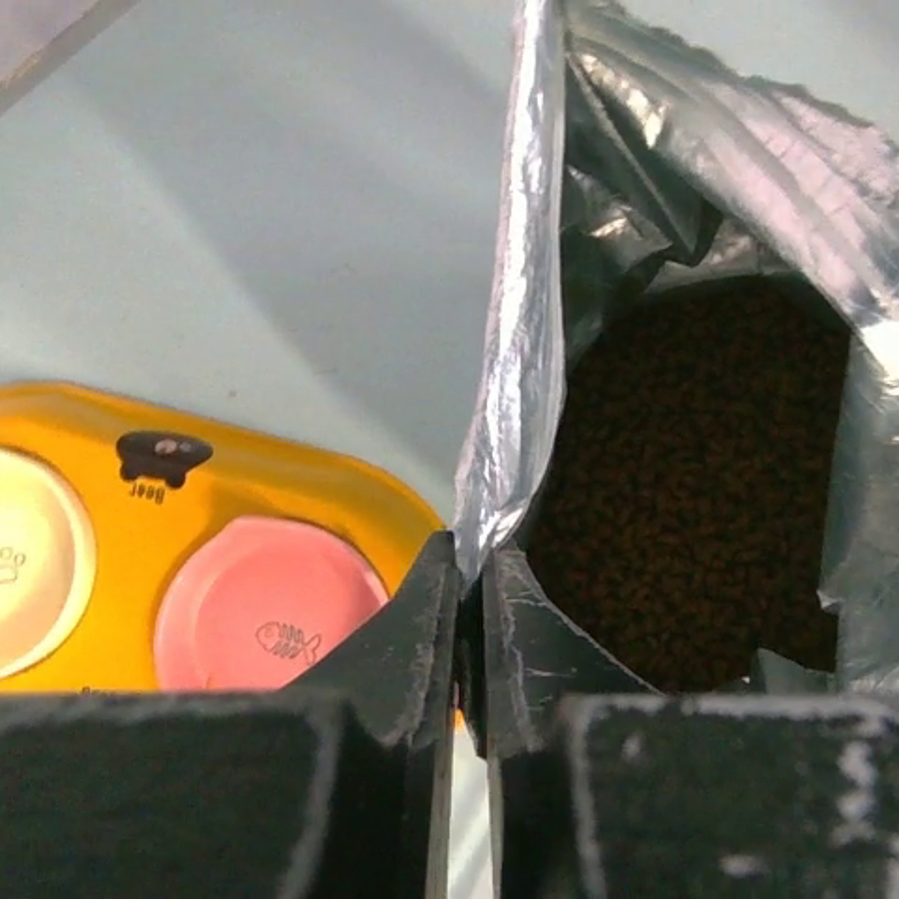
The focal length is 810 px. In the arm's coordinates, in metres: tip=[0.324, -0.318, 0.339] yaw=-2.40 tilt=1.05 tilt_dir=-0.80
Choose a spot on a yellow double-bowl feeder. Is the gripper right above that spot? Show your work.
Yellow double-bowl feeder: at (113, 544)
Going straight down, the gripper lands at: (505, 573)
Gap right in the image: about -0.214 m
Gap up in the image: about 0.015 m
Image right, in the arm's axes = (cos(yaw), sin(yaw)) = (cos(-2.40), sin(-2.40)) = (-0.737, -0.675)
Image up, in the arm's axes = (-sin(yaw), cos(yaw)) = (0.675, -0.737)
Move = gap right * image right + gap up * image up = -0.214 * (-0.737, -0.675) + 0.015 * (0.675, -0.737) = (0.168, 0.133) m
New position = tip + move = (0.324, -0.318) + (0.168, 0.133) = (0.492, -0.185) m
Distance to move = sqrt(0.168^2 + 0.133^2) = 0.214 m
Lined up (within 0.02 m)? 0.214 >= 0.02, so no
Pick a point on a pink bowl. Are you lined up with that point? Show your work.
Pink bowl: at (278, 589)
Going straight down, the gripper lands at: (505, 573)
Gap right in the image: about -0.128 m
Gap up in the image: about -0.009 m
Image right, in the arm's axes = (cos(yaw), sin(yaw)) = (cos(-2.40), sin(-2.40)) = (-0.737, -0.675)
Image up, in the arm's axes = (-sin(yaw), cos(yaw)) = (0.675, -0.737)
Move = gap right * image right + gap up * image up = -0.128 * (-0.737, -0.675) + (-0.009) * (0.675, -0.737) = (0.088, 0.093) m
New position = tip + move = (0.324, -0.318) + (0.088, 0.093) = (0.412, -0.225) m
Distance to move = sqrt(0.088^2 + 0.093^2) = 0.128 m
Lined up (within 0.02 m)? 0.128 >= 0.02, so no
